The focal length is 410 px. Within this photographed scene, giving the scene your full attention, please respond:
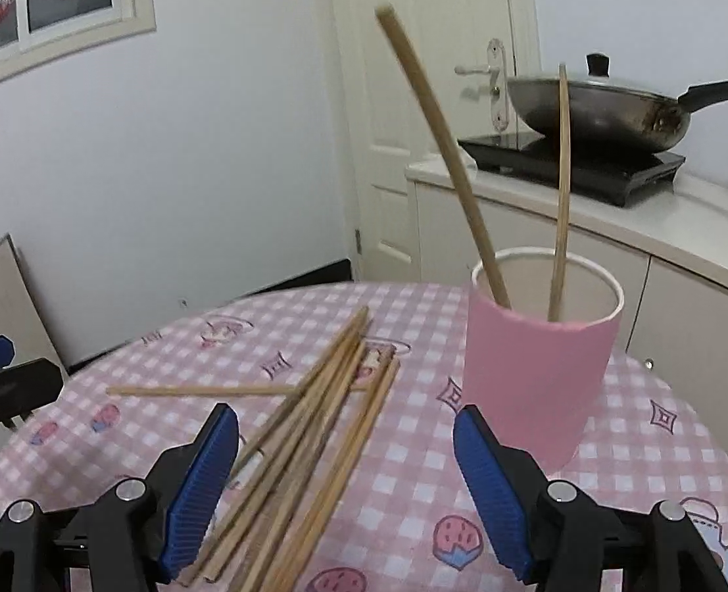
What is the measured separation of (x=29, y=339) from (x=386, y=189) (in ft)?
4.537

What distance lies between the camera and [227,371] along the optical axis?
1.043ft

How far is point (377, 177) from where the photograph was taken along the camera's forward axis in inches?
60.26

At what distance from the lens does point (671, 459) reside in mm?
188

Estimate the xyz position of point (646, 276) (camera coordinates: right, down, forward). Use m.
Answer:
(0.296, -0.022, 0.350)

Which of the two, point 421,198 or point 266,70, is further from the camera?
point 266,70

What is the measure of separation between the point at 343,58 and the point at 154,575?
1670 mm

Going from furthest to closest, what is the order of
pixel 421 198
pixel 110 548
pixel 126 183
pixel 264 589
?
1. pixel 126 183
2. pixel 421 198
3. pixel 264 589
4. pixel 110 548

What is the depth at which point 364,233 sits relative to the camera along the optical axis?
1.741 metres

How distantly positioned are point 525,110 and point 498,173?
118 millimetres

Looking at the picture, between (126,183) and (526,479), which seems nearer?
(526,479)

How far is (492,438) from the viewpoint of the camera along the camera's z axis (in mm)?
97

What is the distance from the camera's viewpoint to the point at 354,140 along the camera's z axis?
5.125ft

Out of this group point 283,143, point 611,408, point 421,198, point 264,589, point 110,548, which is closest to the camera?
point 110,548

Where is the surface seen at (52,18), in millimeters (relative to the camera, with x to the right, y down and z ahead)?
(-1131, -1054, 893)

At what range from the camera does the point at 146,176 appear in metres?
1.305

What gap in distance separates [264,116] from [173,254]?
65.1 cm

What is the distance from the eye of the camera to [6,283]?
878mm

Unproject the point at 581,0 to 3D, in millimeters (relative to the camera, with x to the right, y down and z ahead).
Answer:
(488, -653, 622)

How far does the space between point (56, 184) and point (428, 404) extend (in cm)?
149.7

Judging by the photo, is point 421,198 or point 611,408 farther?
point 421,198

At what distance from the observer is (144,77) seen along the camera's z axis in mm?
1154

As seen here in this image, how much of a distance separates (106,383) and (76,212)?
4.139 feet
